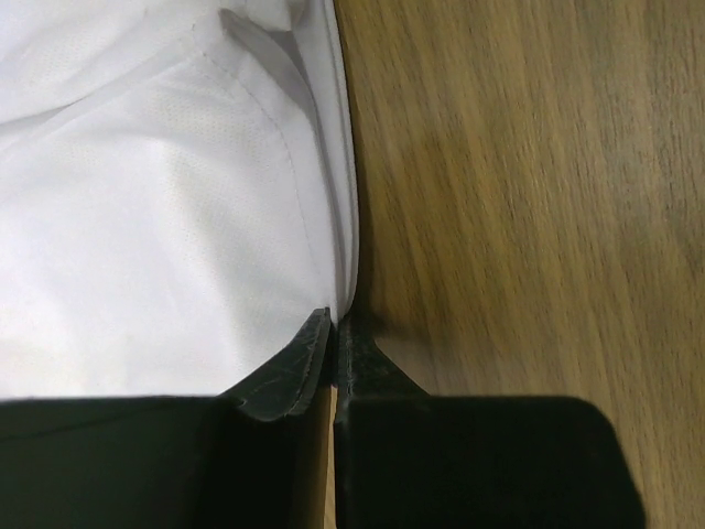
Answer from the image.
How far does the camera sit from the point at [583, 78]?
Close to 10.5 cm.
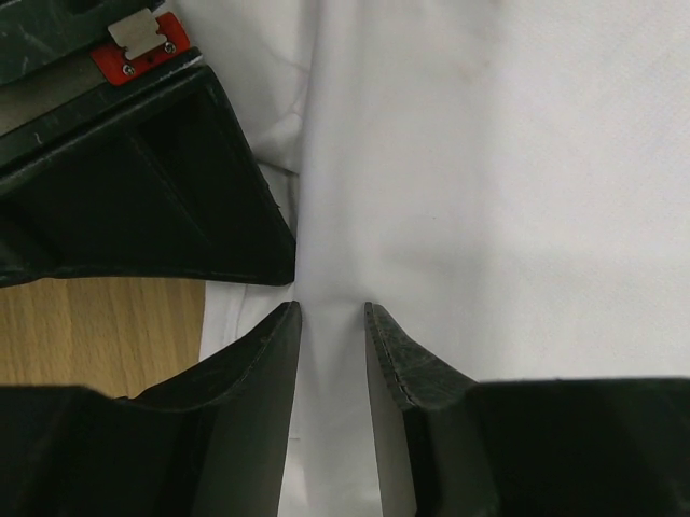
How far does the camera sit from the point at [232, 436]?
Close to 6.3 cm.
